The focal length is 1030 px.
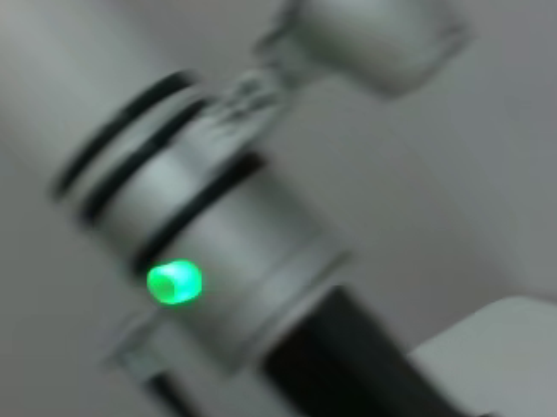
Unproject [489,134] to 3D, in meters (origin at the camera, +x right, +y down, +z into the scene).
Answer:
(0.161, -0.057, 0.783)

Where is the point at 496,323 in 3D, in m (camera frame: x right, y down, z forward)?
(0.177, 0.094, 0.834)

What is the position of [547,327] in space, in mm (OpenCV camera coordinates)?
(208, 92, 793)

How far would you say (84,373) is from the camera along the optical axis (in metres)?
1.022

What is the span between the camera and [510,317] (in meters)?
0.833

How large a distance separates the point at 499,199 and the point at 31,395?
509 millimetres

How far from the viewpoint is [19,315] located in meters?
0.995

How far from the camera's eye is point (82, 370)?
102.1 cm

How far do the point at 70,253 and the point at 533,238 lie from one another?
1.399 ft

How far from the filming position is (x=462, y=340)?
2.723 ft

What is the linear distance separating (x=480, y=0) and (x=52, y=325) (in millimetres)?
521

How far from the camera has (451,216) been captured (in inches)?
34.36

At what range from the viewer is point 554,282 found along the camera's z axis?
2.630 feet

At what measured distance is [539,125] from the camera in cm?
73.4

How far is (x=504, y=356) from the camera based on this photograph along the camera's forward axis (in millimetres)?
776
